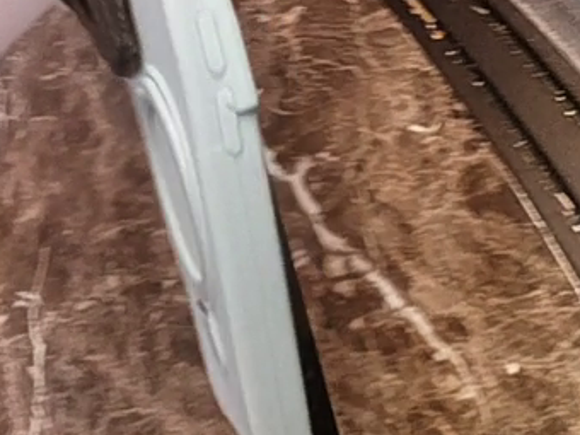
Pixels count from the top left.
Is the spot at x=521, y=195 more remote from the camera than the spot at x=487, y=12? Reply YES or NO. NO
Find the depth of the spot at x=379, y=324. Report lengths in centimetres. around 27.0 centimetres
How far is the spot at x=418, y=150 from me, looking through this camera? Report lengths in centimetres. around 29.5 centimetres
